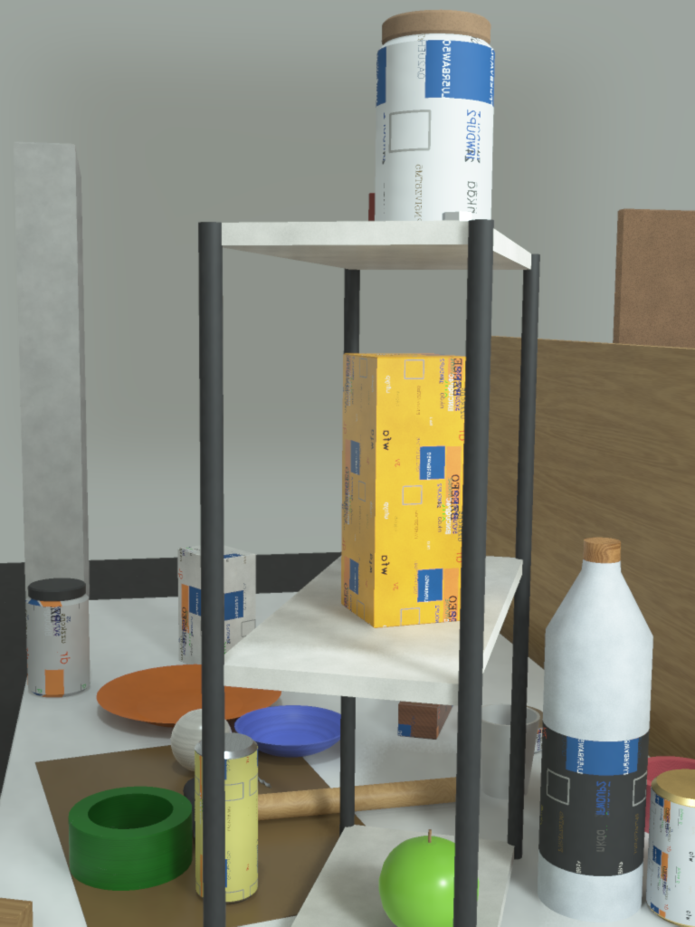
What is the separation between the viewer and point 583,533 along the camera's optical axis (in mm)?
1608

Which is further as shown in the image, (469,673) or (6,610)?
(6,610)

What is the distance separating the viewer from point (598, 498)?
5.103 ft

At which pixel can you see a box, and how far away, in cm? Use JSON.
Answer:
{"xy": [402, 487], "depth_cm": 79.4}

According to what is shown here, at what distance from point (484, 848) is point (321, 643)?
40.1cm

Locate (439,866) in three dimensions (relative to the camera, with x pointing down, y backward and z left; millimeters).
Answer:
(307, -885, -70)

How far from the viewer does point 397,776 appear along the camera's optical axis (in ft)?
4.13

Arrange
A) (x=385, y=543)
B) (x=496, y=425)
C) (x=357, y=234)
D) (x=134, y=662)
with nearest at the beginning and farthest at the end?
(x=357, y=234)
(x=385, y=543)
(x=134, y=662)
(x=496, y=425)

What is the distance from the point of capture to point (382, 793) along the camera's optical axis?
116.0 centimetres

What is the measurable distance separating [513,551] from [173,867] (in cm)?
98.7

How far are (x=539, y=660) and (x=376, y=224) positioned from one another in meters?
1.23

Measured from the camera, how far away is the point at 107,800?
3.532 ft

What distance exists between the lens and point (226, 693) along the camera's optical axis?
151.3cm

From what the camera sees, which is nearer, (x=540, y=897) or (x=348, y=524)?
(x=348, y=524)

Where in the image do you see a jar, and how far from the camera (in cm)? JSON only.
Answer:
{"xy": [58, 637], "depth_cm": 148.9}

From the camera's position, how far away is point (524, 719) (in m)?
1.05

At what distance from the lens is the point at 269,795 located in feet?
3.74

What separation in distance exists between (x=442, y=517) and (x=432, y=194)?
0.717 ft

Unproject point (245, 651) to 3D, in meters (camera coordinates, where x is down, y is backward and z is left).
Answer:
(0.120, -0.744, 0.065)
